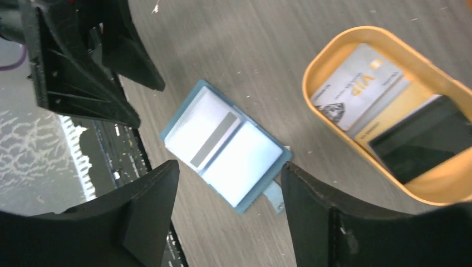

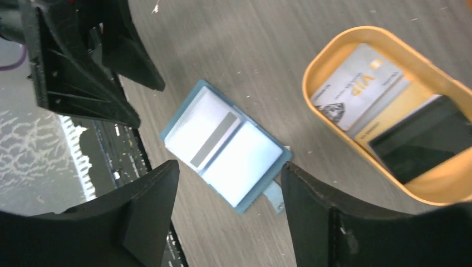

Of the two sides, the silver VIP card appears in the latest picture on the right.
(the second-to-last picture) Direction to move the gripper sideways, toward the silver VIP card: right.
